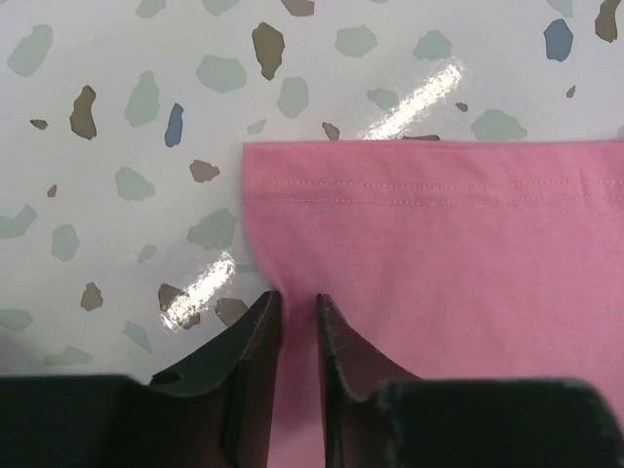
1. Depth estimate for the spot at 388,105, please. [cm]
Around 14.5cm
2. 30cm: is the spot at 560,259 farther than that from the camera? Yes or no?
No
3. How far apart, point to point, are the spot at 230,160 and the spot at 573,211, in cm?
Around 13.8cm
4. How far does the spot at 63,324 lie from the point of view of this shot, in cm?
Around 14.7cm
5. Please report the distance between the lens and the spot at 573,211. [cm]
Around 15.2cm
